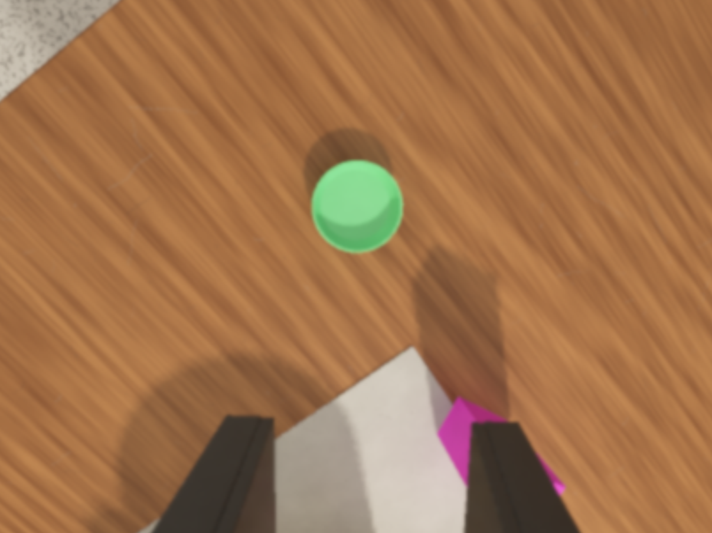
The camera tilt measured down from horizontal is 77 degrees.
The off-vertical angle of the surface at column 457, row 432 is 0 degrees.
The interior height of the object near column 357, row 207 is 1.2 cm.
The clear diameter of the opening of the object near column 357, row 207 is 5.3 cm.
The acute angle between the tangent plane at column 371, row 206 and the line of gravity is 90 degrees.
